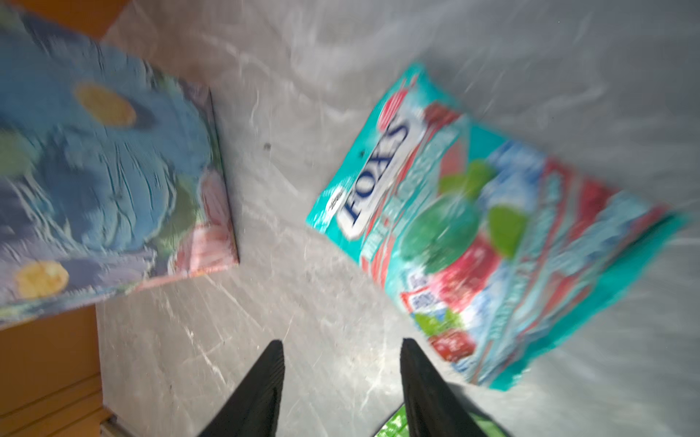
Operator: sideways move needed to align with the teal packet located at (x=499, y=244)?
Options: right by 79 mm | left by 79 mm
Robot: right by 79 mm
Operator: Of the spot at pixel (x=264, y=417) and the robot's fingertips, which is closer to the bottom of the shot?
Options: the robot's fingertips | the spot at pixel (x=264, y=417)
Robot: the spot at pixel (x=264, y=417)
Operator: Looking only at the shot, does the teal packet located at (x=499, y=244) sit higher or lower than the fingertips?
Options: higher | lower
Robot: higher
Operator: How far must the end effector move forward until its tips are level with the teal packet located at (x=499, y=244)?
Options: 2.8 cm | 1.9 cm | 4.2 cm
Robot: 4.2 cm
